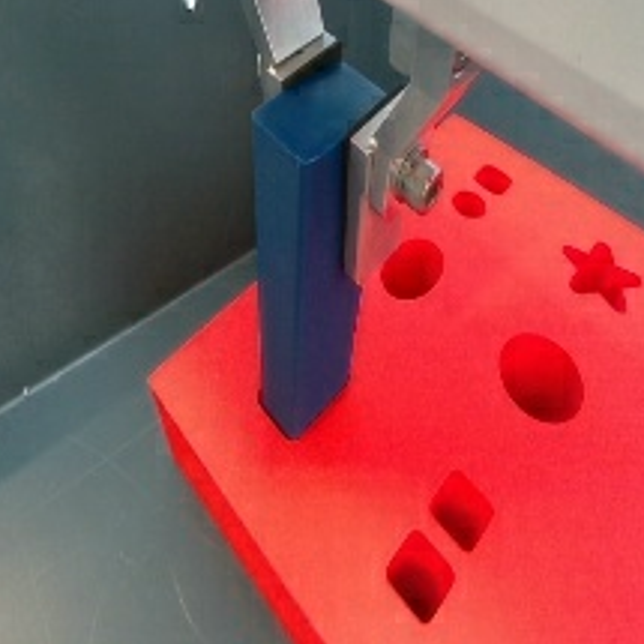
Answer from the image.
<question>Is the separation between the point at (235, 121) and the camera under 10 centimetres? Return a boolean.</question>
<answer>false</answer>
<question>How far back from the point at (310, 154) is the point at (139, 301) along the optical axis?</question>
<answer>roughly 15.6 centimetres</answer>
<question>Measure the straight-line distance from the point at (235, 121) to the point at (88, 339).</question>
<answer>roughly 12.5 centimetres</answer>
